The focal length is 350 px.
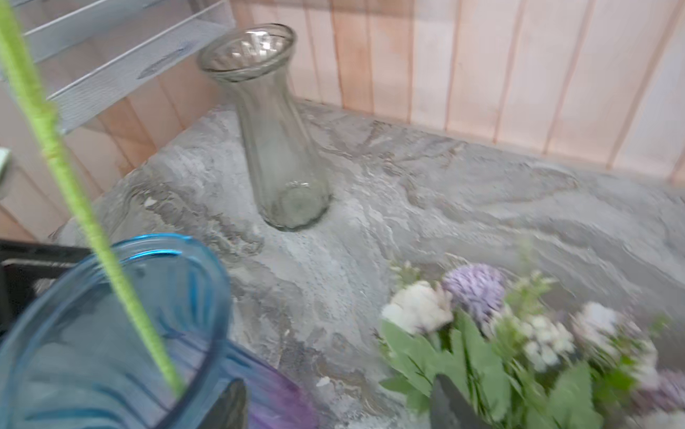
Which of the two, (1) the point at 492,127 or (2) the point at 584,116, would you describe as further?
(1) the point at 492,127

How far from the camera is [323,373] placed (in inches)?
13.69

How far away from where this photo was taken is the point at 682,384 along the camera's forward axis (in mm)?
219

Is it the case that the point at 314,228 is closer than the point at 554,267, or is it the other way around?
the point at 554,267

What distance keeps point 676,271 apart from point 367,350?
1.049ft

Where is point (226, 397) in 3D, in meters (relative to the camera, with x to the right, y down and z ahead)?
(-0.030, 0.044, 0.095)

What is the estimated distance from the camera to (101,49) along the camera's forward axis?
0.516m

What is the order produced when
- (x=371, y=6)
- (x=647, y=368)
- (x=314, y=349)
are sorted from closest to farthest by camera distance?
(x=647, y=368) → (x=314, y=349) → (x=371, y=6)

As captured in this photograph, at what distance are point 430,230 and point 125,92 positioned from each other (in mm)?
481

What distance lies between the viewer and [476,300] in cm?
28.3

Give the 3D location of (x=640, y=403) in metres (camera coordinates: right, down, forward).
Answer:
(0.181, 0.107, 0.220)

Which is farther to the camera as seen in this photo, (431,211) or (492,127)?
(492,127)

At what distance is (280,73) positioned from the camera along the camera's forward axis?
0.338 metres

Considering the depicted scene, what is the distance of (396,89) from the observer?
607 millimetres

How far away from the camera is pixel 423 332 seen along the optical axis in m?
0.271

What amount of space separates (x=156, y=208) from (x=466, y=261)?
1.501ft

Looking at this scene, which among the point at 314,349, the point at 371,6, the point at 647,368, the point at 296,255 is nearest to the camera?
the point at 647,368

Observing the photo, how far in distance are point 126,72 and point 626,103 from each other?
686 millimetres

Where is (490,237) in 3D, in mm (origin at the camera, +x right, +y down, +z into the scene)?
(174, 24, 417)

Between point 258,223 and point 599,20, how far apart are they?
0.476 m

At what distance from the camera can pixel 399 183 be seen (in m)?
0.499

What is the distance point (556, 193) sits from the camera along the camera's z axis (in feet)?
1.454

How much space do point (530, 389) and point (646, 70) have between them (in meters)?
0.374
